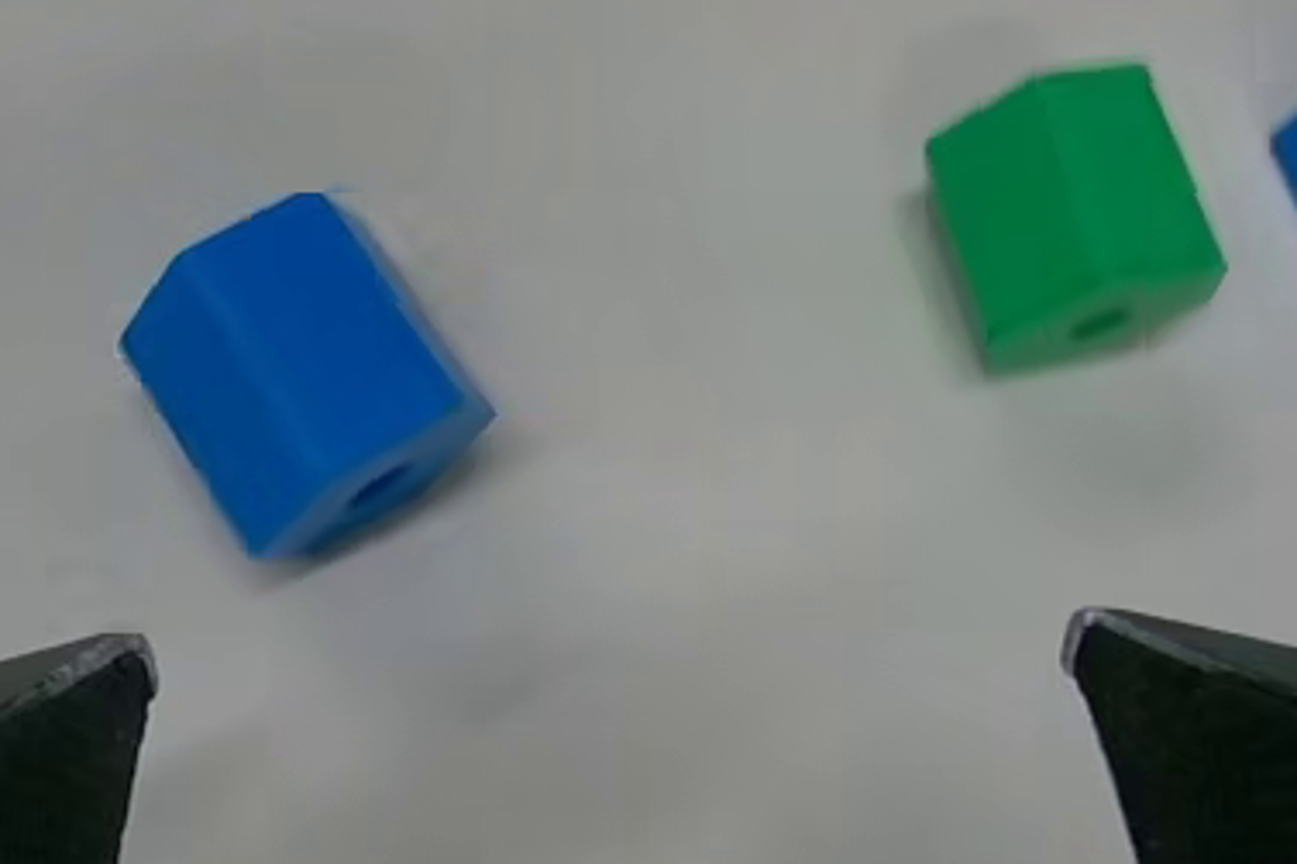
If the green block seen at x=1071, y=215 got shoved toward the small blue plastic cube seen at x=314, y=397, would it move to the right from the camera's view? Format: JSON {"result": "no"}
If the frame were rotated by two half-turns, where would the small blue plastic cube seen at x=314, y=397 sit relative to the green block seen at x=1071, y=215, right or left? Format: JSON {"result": "left"}
